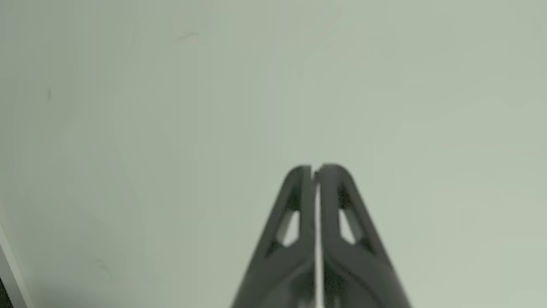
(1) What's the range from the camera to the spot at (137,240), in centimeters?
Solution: 72.7 cm
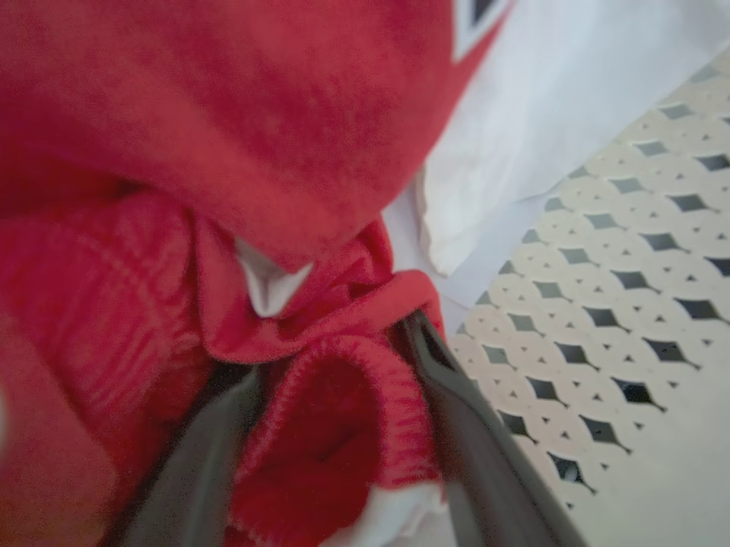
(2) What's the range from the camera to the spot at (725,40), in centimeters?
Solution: 10.1 cm
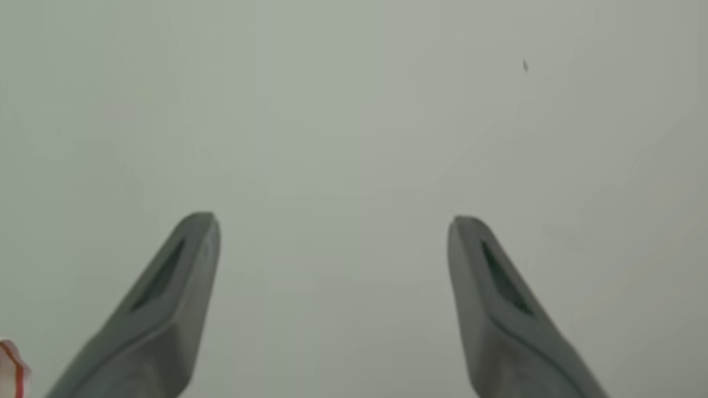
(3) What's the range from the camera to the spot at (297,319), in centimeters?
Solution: 59.9 cm
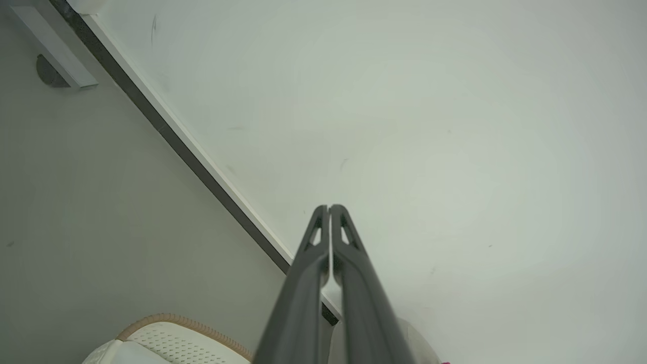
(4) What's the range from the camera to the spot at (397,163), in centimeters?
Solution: 57.7 cm
